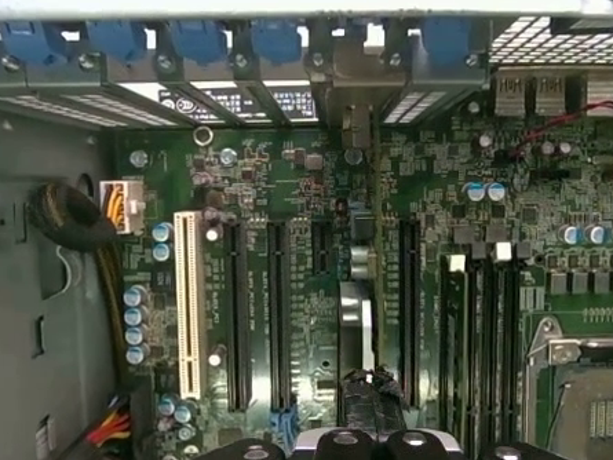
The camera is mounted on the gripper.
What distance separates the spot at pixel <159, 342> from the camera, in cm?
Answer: 26.3 cm
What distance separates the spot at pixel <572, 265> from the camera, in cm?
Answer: 25.0 cm
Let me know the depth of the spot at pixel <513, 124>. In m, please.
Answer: 0.244 m
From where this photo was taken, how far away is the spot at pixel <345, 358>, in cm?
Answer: 19.4 cm
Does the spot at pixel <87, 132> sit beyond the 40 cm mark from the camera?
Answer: no
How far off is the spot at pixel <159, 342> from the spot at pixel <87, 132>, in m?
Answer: 0.101 m
